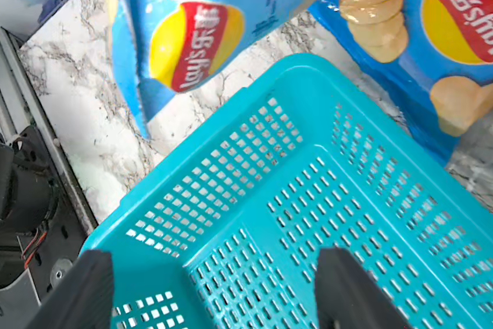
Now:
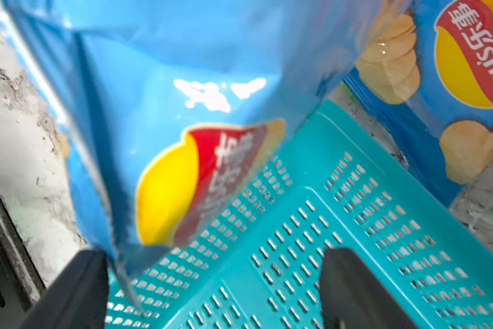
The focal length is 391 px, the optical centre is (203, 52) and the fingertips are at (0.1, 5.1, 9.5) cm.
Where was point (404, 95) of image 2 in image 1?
[394, 54]
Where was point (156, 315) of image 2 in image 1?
[184, 247]
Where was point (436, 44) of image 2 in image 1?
[423, 6]
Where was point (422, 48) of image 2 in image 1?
[409, 10]
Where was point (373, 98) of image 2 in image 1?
[369, 59]
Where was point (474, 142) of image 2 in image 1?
[464, 96]
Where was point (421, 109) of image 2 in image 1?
[410, 66]
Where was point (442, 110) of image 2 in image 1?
[431, 67]
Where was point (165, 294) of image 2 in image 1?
[190, 227]
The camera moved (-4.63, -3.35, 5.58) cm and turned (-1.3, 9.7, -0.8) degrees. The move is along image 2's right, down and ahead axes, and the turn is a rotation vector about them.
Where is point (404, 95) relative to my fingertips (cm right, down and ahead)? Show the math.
Match in image 1: (394, 54)
Lens distortion: small
With the camera's turn undone = (394, 54) rotated by (1.3, -9.7, 0.8) degrees = (318, 47)
Parallax in x = 318 - 404 = -86 px
Pixels from centre = 318 - 203 = 115 px
Depth = (focal length * move right - pixels from centre * move ahead) / parallax = (391 * (-4.63) - 115 * 5.58) / (-86) = (-1810.33 - 641.7) / (-86) = -2452.03 / (-86) = 28.5 cm
Right of the camera ~ 14.7 cm
Down from the camera ~ 2.9 cm
Offset = (right, down, depth) - fingertips = (14.7, 2.9, 28.5) - (0.1, 5.1, 9.5) = (14.6, -2.2, 19.0) cm
Between the fingers? no
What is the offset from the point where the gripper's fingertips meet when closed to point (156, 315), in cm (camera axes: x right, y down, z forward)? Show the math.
Match in image 1: (184, 247)
Lens distortion: small
With the camera's turn undone = (184, 247) rotated by (1.3, -9.7, 0.8) degrees = (114, 240)
Parallax in y = 240 - 315 = -75 px
Pixels from centre = 240 - 52 = 188 px
Depth = (focal length * move down - pixels from centre * move ahead) / parallax = (391 * (-3.35) - 188 * 5.58) / (-75) = (-1309.85 - 1049.04) / (-75) = -2358.89 / (-75) = 31.5 cm
Right of the camera ~ -3.8 cm
Down from the camera ~ 19.8 cm
Offset = (right, down, depth) - fingertips = (-3.8, 19.8, 31.5) - (0.1, 5.1, 9.5) = (-3.9, 14.7, 22.0) cm
Between the fingers? no
